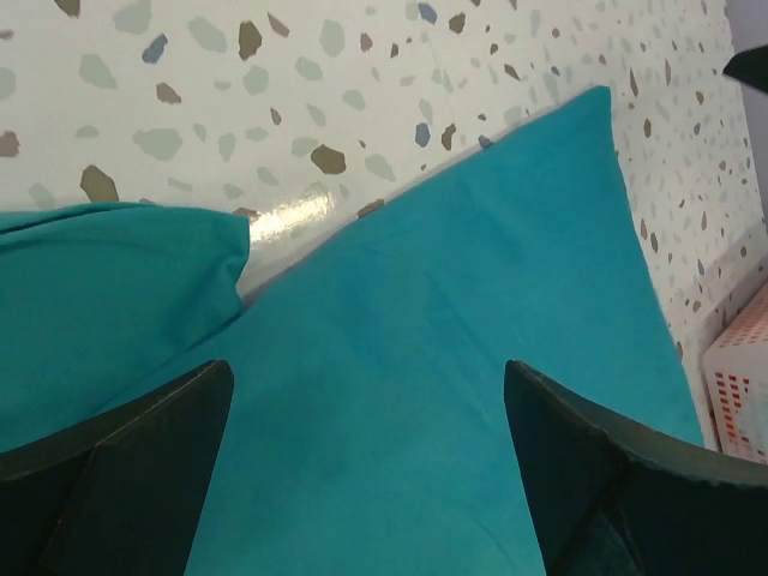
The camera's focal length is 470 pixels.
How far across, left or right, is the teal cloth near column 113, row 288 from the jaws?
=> Left by 10.9 centimeters.
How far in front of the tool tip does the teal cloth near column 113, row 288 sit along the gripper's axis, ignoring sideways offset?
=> Approx. 5.1 centimeters.
